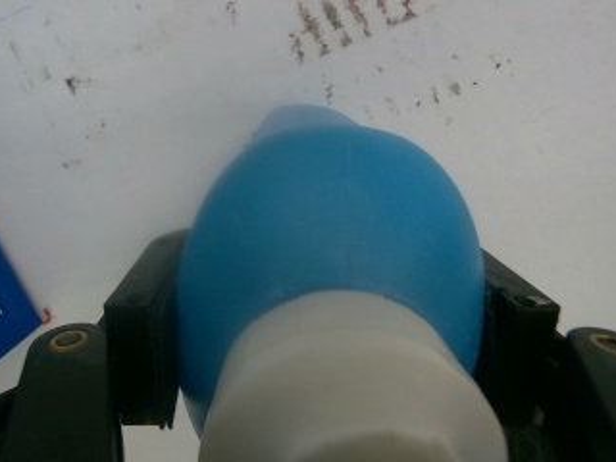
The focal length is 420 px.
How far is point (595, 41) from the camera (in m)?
0.20
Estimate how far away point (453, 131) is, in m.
0.22
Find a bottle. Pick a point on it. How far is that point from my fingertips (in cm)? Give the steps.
Where the fingertips would meet: pixel (301, 259), depth ≈ 11.4 cm
Bottle: pixel (332, 274), depth ≈ 6.9 cm
Forward = object depth - fingertip depth = 6.9 - 11.4 = -4.5 cm
Right of the fingertips ≈ 0.1 cm
Down from the fingertips ≈ 0.0 cm
Distance = sqrt(forward^2 + right^2 + down^2) = sqrt((-4.5)^2 + 0.1^2 + 0.0^2) = 4.5 cm
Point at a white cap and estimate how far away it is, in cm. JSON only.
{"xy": [345, 387], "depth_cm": 4.9}
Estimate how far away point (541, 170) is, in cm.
21.9
